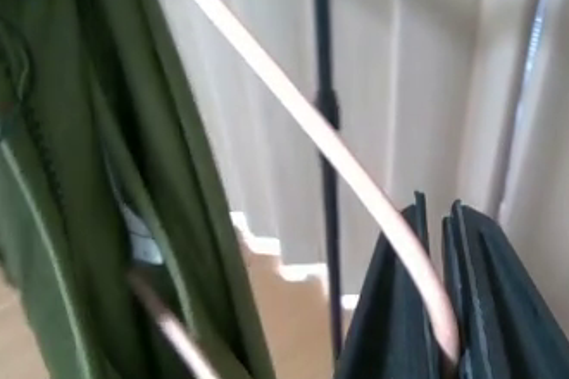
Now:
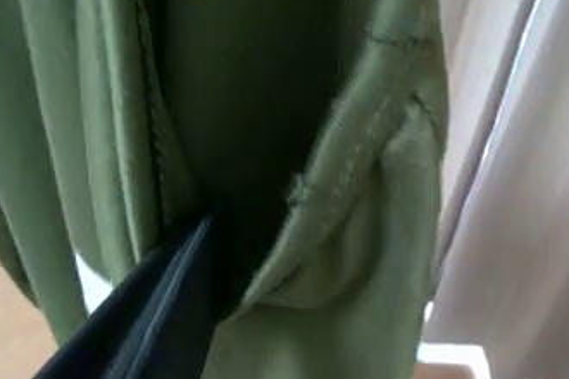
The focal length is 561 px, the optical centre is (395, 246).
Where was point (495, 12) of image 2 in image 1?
[488, 102]
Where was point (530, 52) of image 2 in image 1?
[524, 131]
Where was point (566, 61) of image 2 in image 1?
[557, 136]
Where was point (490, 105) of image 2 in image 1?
[497, 178]
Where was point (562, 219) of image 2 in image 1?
out of view
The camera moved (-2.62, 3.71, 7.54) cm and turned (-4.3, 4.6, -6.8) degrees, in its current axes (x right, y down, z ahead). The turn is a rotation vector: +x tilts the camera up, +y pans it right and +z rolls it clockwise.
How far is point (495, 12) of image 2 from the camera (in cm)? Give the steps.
Match in image 1: (488, 102)
Lens distortion: small
Corrected for the turn = (488, 102) rotated by (4.3, -4.6, 6.8) degrees = (463, 68)
Parallax in y = 68 - 12 = 56 px
Pixels from centre = 68 - 246 = -178 px
Depth = (focal length · move down - pixels from centre · move ahead) / parallax = (561 · 3.71 - (-178) · 7.54) / 56 = (2081.31 - (-1342.12)) / 56 = 3423.43 / 56 = 61.1 cm
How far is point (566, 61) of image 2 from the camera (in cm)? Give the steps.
Match in image 1: (557, 136)
Lens distortion: small
Corrected for the turn = (557, 136) rotated by (4.3, -4.6, 6.8) degrees = (526, 112)
Parallax in y = 112 - 61 = 51 px
Pixels from centre = 112 - 246 = -134 px
Depth = (focal length · move down - pixels from centre · move ahead) / parallax = (561 · 3.71 - (-134) · 7.54) / 51 = (2081.31 - (-1010.36)) / 51 = 3091.67 / 51 = 60.6 cm
